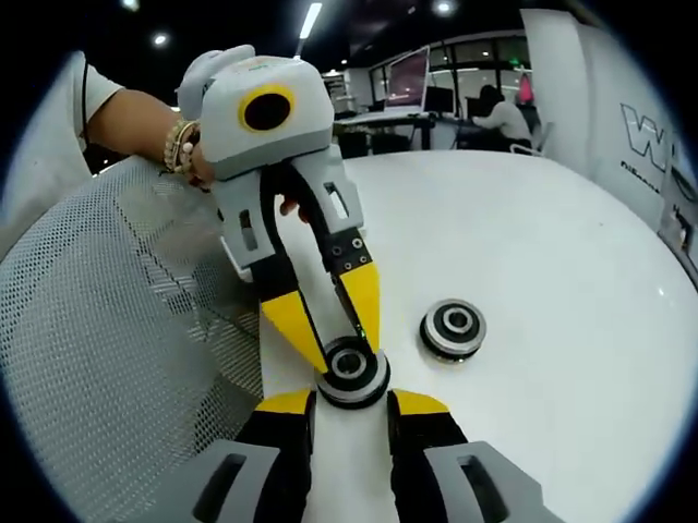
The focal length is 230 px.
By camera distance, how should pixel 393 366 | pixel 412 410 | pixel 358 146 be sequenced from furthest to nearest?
1. pixel 358 146
2. pixel 393 366
3. pixel 412 410

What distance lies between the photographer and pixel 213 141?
89mm

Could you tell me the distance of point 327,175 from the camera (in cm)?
12.9

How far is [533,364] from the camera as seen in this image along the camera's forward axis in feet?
0.380

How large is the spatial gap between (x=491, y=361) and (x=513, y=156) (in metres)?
0.832

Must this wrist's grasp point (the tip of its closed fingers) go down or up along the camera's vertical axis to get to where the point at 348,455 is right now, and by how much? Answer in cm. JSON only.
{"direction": "down", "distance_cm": 3.5}

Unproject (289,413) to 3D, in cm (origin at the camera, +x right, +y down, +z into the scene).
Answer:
(-2.5, 5.5, 7.9)

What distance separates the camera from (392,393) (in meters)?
0.105

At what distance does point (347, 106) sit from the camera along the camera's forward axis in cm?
352.1

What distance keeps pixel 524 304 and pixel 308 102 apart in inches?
8.40

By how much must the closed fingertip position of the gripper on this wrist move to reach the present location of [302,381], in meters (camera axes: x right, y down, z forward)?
(-0.036, 0.006, 0.010)

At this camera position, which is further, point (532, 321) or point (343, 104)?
point (343, 104)

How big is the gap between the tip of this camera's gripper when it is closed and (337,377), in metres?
0.016

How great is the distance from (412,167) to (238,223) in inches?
17.10

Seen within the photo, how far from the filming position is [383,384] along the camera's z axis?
0.388ft

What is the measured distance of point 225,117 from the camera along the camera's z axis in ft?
0.268

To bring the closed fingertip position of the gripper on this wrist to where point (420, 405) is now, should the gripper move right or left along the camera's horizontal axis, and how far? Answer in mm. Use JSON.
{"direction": "right", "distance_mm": 24}

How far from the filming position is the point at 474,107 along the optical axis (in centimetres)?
221.1

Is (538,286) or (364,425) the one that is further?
(538,286)

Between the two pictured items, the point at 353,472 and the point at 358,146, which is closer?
the point at 353,472

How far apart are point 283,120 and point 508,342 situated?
200 mm

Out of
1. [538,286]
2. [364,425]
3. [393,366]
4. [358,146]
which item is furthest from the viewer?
[358,146]

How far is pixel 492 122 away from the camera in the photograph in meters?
1.338

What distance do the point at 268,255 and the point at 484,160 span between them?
2.124ft

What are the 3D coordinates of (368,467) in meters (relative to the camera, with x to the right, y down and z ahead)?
(0.009, 0.101, 0.091)

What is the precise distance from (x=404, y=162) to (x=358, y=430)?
52.1 cm

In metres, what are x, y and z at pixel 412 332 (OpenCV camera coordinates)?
(0.043, 0.039, 0.155)
